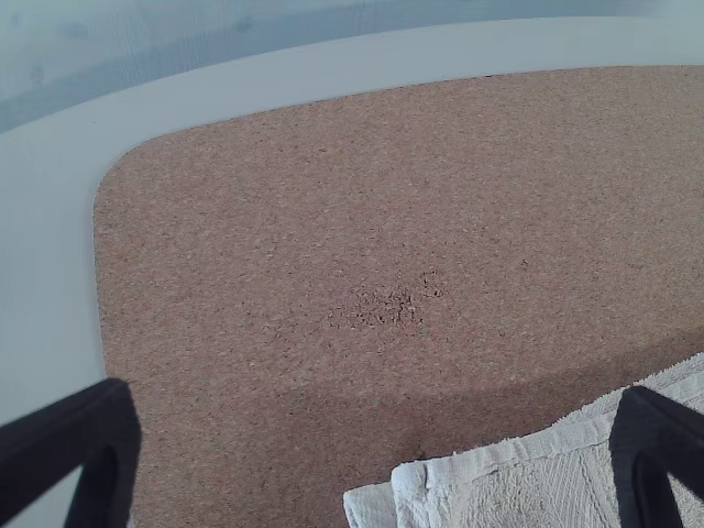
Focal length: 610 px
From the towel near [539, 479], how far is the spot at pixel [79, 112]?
Just about 11.7 inches.
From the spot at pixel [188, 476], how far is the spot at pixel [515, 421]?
Just about 5.3 inches.
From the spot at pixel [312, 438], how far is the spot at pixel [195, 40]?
Just about 20.7 inches.
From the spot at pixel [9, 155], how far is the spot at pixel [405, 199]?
Just about 9.0 inches.
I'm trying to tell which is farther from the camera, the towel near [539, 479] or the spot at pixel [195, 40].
The spot at pixel [195, 40], by depth.
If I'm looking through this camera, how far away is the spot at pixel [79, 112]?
Maybe 11.7 inches.
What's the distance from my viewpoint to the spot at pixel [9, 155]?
Maybe 11.1 inches.
